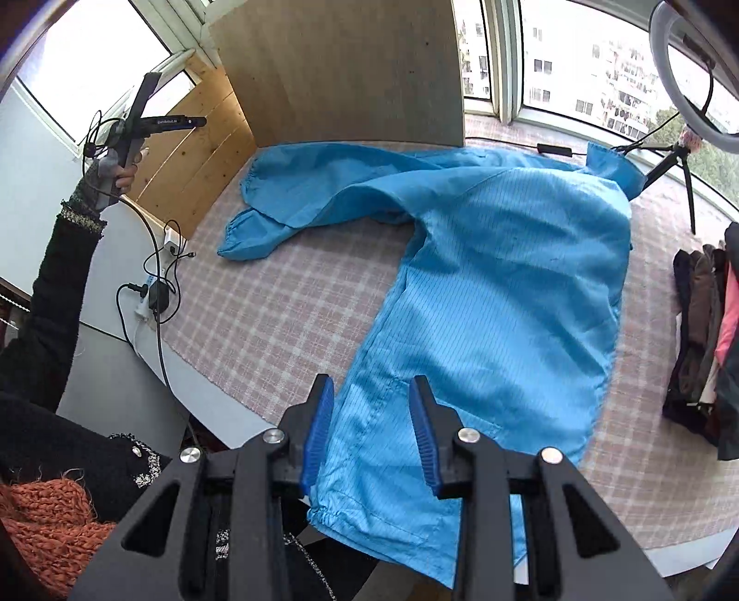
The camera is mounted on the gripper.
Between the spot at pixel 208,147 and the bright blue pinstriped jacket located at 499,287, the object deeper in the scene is the spot at pixel 208,147.
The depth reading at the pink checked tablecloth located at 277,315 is 443 mm.
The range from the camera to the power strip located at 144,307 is 517 mm.
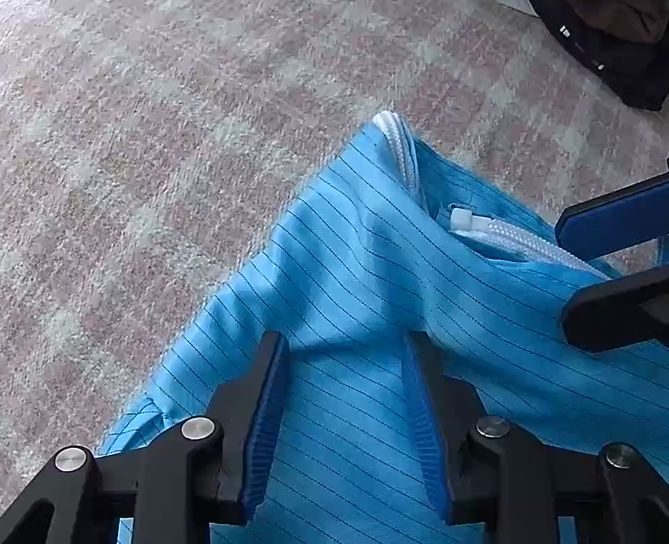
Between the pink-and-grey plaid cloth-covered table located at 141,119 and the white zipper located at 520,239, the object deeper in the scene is the pink-and-grey plaid cloth-covered table.
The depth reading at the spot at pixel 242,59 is 162 mm.
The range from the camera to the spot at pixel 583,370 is 104 mm.
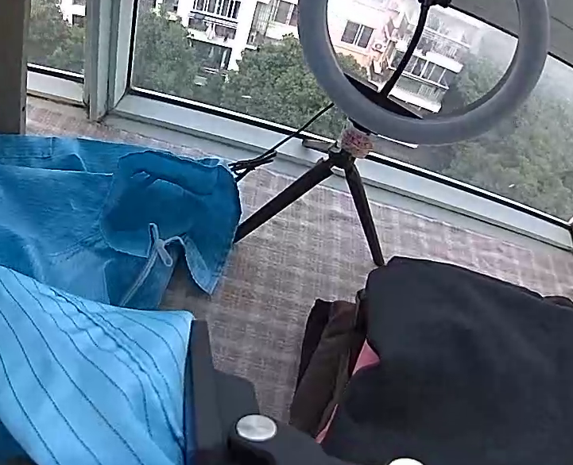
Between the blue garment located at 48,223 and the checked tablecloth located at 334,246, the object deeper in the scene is the checked tablecloth.
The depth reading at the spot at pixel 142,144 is 673 mm.
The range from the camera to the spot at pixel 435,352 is 371 mm.
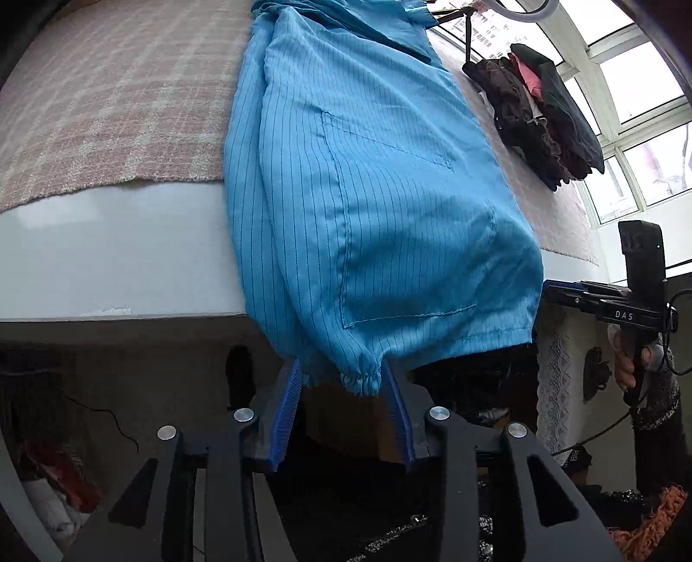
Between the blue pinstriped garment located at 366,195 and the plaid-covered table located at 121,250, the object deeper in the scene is the blue pinstriped garment.
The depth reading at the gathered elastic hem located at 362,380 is 157 mm.
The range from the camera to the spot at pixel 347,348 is 152 mm.
